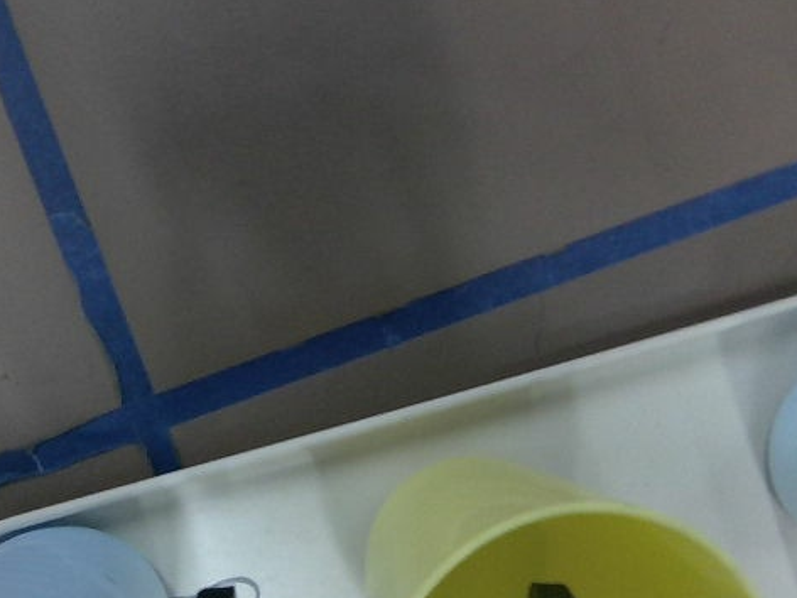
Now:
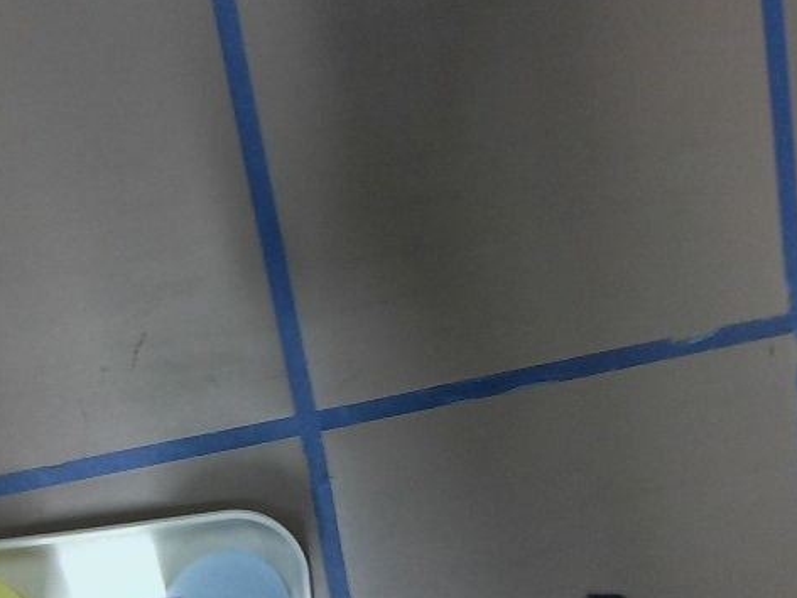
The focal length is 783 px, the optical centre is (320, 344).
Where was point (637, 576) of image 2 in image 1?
out of view
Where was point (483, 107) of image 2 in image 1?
out of view
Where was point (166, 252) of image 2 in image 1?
out of view
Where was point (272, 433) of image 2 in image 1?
out of view
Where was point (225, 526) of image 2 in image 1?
out of view
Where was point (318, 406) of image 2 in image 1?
out of view
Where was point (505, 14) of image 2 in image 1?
out of view
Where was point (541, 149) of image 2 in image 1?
out of view
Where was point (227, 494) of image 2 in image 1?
out of view
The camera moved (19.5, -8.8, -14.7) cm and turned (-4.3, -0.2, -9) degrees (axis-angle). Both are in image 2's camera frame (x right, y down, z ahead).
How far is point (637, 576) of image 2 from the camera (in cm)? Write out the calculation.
In image 1: out of view, so can't triangulate
Depth ≈ 39.1 cm
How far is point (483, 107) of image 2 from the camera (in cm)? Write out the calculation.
In image 1: out of view, so can't triangulate
Depth ≈ 34.9 cm
